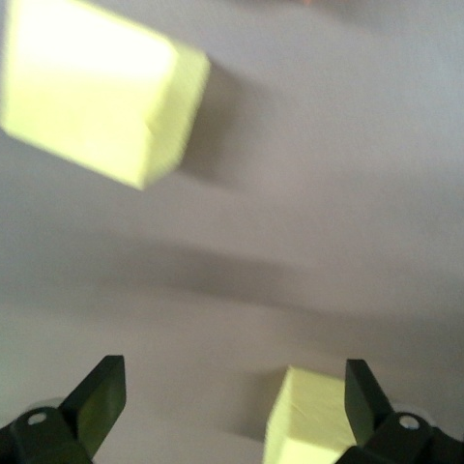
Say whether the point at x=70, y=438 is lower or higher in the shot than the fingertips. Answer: Lower
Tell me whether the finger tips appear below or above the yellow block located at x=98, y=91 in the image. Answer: Below
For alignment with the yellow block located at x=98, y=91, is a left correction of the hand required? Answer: Yes
